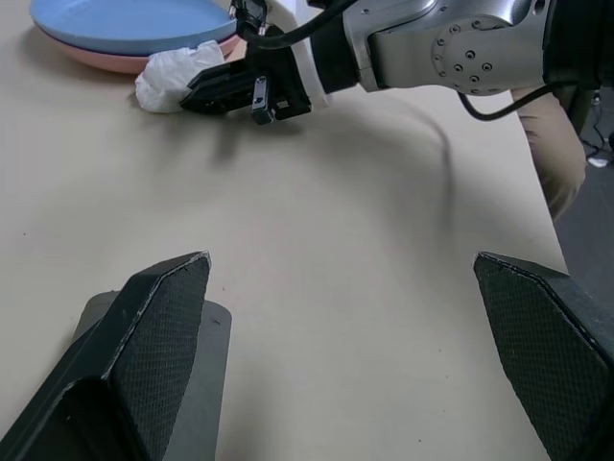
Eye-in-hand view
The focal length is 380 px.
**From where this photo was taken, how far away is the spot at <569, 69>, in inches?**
Looks like 8.0 inches.

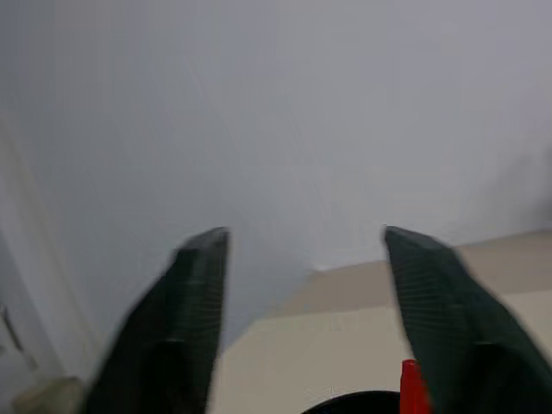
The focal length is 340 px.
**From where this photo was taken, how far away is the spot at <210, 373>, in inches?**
Looks like 3.0 inches.

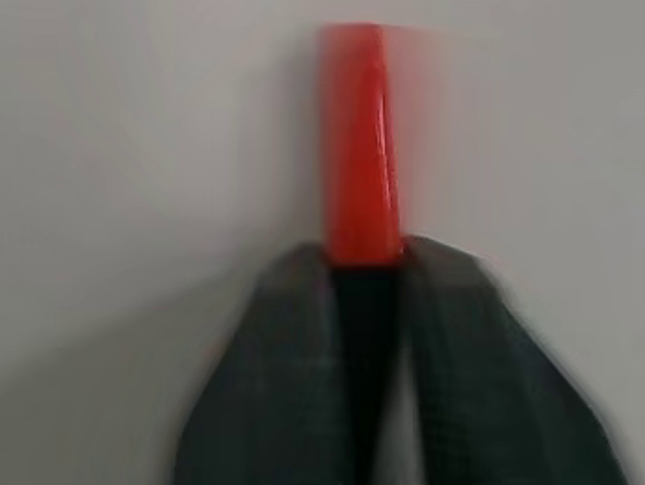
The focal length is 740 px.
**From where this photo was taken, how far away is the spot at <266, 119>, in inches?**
Looks like 3.9 inches.

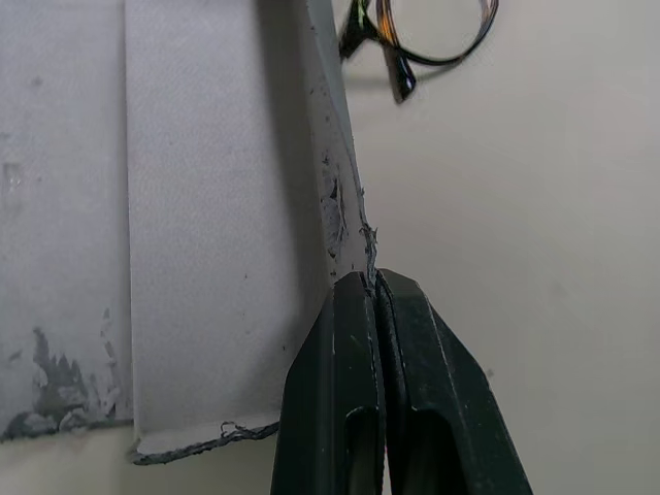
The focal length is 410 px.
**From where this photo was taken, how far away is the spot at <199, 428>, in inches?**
Looks like 3.9 inches.

